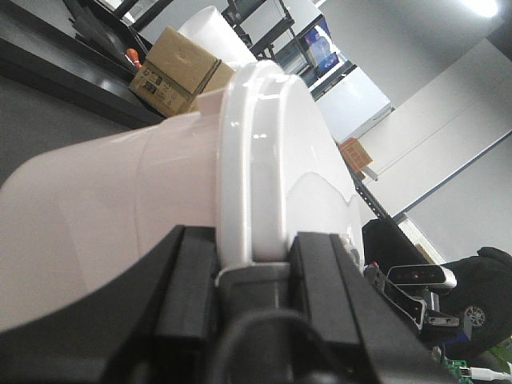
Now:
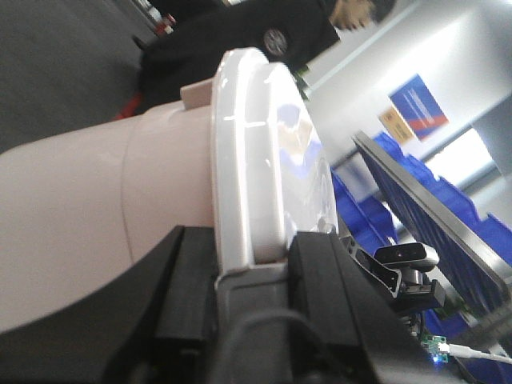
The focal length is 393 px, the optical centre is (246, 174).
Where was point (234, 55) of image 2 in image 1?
[248, 66]
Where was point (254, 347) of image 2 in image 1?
moved
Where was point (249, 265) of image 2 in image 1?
moved
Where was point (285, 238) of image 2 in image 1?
moved
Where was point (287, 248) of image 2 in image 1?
on the gripper
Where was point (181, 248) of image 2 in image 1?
on the gripper
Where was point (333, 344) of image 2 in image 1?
on the gripper
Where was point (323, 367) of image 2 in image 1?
on the gripper
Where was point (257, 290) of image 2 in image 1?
moved
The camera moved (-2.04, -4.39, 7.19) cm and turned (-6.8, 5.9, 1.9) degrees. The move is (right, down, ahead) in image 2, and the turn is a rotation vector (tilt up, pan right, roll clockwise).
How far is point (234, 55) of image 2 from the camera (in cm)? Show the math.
Match in image 1: (248, 66)
Lens distortion: small
Without the rotation = (248, 66) rotated by (6.8, -5.9, -1.9) degrees = (202, 14)
Parallax in y = 14 - 55 = -41 px
Pixels from centre = 14 - 174 = -160 px
Depth = (focal length · move down - pixels from centre · move ahead) / parallax = (393 · (-4.39) - (-160) · 7.19) / (-41) = (-1725.27 - (-1150.4)) / (-41) = -574.87 / (-41) = 14.0 cm
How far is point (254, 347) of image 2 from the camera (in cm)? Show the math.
Match in image 1: it moved, so can't triangulate
Estimated depth ≈ 8.3 cm
